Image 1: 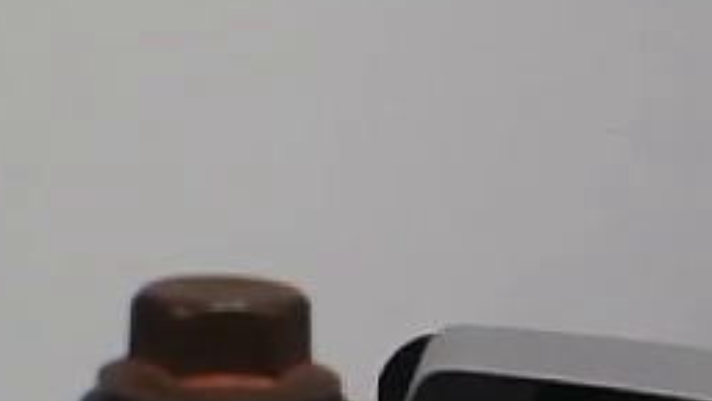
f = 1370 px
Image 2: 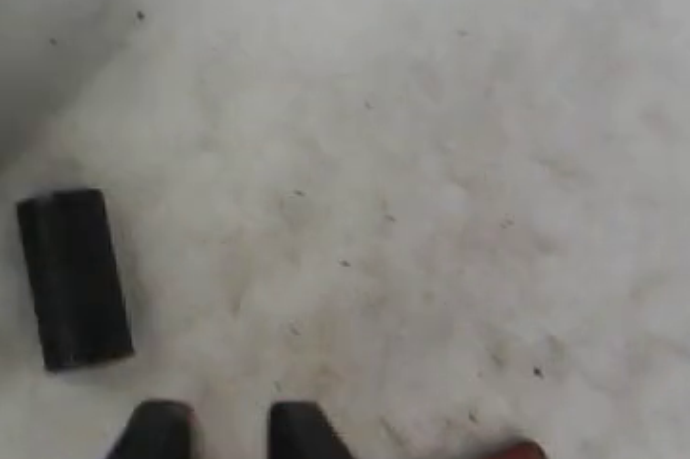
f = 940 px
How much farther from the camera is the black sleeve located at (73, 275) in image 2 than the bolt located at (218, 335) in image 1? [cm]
9 cm
